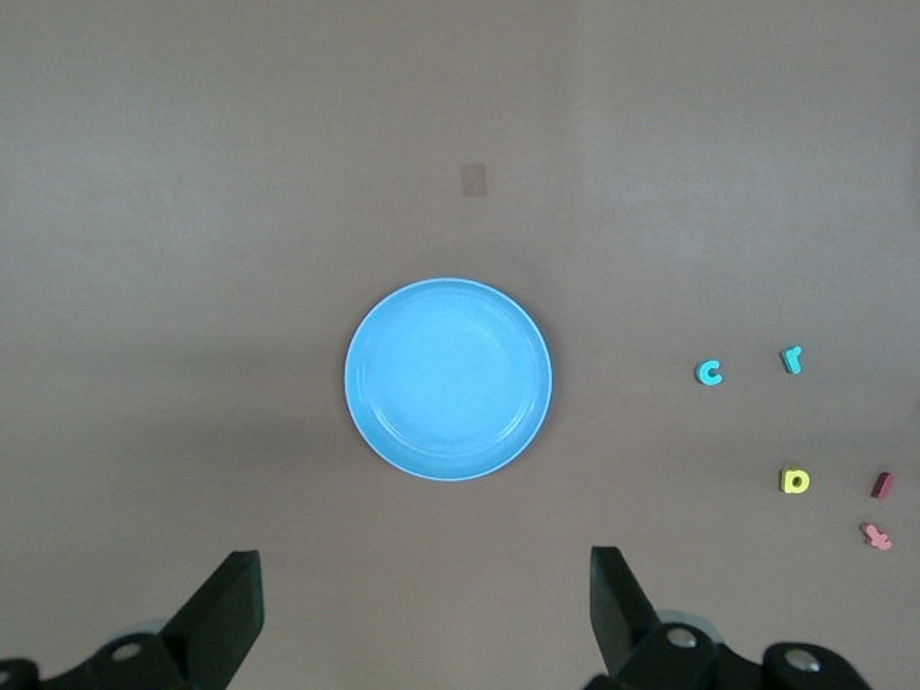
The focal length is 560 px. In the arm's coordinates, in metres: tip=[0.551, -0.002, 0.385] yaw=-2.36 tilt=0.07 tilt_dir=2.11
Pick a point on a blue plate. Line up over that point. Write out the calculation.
Blue plate: at (449, 373)
Going straight down, the gripper lands at: (461, 351)
Offset right in the picture ≈ -0.012 m
Offset up in the picture ≈ -0.021 m
Picture right, in the arm's axes = (cos(yaw), sin(yaw)) = (cos(-2.36), sin(-2.36)) = (-0.710, -0.704)
Picture up, in the arm's axes = (-sin(yaw), cos(yaw)) = (0.704, -0.710)
Move = offset right · picture right + offset up · picture up = -0.012 · (-0.710, -0.704) + (-0.021) · (0.704, -0.710) = (-0.006, 0.023) m
Target = tip + move = (0.551, -0.002) + (-0.006, 0.023) = (0.545, 0.021) m
Distance to move = √((-0.006)² + 0.023²) = 0.024 m
Already lined up (within 0.02 m)? 0.024 ≥ 0.02, so no
